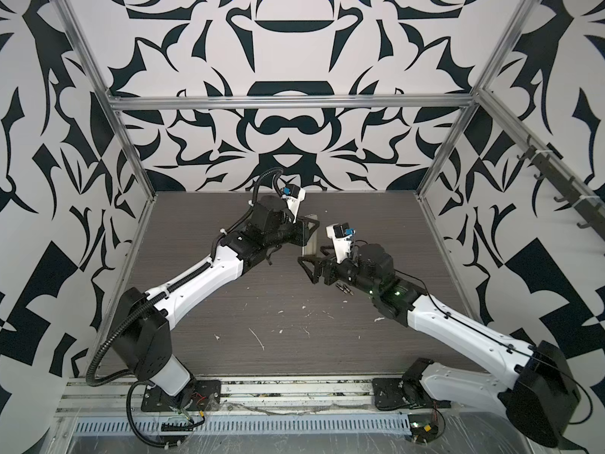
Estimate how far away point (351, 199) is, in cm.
122.9
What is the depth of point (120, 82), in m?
0.906
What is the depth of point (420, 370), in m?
0.662
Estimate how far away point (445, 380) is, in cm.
59.5
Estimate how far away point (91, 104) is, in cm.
88.4
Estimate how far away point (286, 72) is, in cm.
88.9
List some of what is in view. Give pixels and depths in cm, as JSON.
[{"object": "horizontal aluminium frame bar", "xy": [117, 103], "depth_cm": 93.0}, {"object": "white slotted cable duct", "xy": [371, 424], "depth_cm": 71.9}, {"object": "aluminium base rail frame", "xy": [336, 398], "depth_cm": 74.8}, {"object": "small circuit board", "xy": [423, 427], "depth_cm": 71.8}]
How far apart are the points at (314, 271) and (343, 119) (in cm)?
60.7
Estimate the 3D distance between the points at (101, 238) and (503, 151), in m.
1.266
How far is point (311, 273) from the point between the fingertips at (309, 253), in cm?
7.5
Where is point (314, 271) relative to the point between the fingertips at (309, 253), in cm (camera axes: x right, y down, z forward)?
0.1, 3.3, -9.3
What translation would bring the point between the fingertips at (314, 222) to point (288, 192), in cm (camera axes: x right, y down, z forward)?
-7.5, -7.3, -9.2
